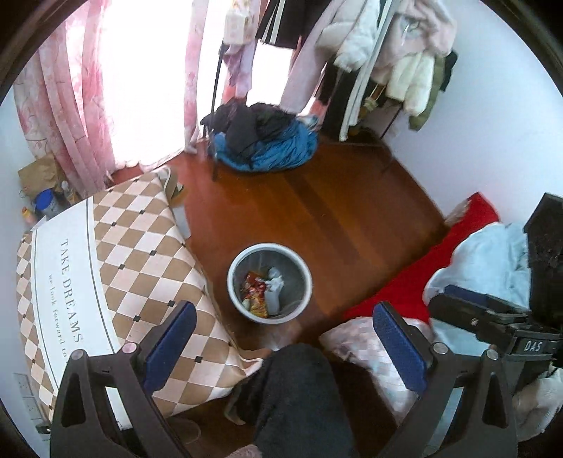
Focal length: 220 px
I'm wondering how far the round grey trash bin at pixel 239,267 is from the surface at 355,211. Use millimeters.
Approx. 829 mm
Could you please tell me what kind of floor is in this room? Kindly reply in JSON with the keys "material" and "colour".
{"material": "wood or wood-look", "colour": "reddish brown"}
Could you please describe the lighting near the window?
Very bright and overexposed
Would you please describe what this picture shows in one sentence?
A wide-angle view from above shows a room with a round bin on the floor, a checkered surface on the left, clothes hanging near a curtained window, and dark gripper parts at the bottom and right edges.
